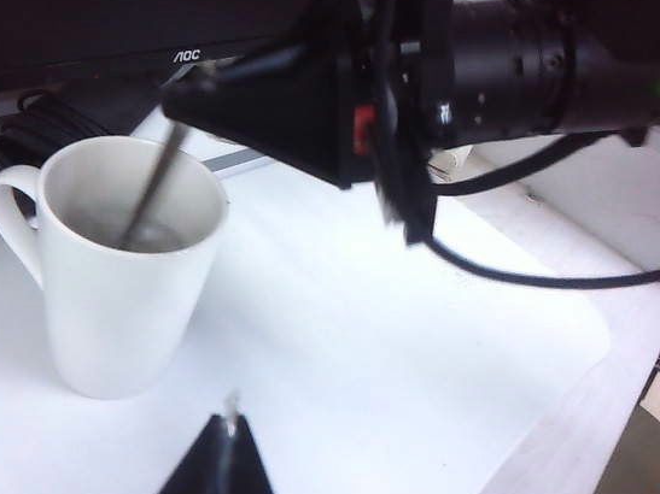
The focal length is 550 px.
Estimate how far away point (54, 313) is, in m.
0.261
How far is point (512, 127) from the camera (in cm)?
21.2
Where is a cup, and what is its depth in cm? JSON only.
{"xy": [118, 274], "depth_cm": 22.5}
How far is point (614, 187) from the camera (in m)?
0.667
